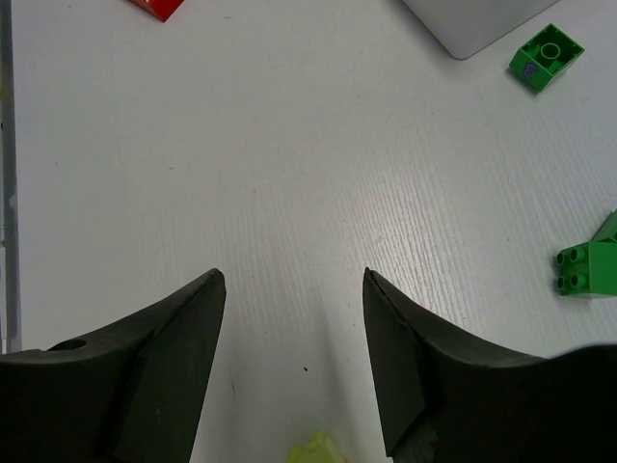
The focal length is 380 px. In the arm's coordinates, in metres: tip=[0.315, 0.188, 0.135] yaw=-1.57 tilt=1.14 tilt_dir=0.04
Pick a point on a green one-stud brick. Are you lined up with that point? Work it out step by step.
Green one-stud brick: at (547, 56)
Spot straight below the gripper: (312, 303)
Error right in the image ≈ 0.175 m
Error up in the image ≈ 0.180 m
Image right, in the arm's axes = (cos(yaw), sin(yaw)) = (cos(-1.57), sin(-1.57)) = (0.001, -1.000)
Image up, in the arm's axes = (-sin(yaw), cos(yaw)) = (1.000, 0.001)
Move = error right × image right + error up × image up = 0.175 × (0.001, -1.000) + 0.180 × (1.000, 0.001) = (0.180, -0.175) m
Goal = tip + move = (0.315, 0.188) + (0.180, -0.175) = (0.495, 0.013) m
Distance to move = √(0.180² + (-0.175)²) = 0.251 m
Lined up (within 0.02 m)? 0.251 ≥ 0.02, so no
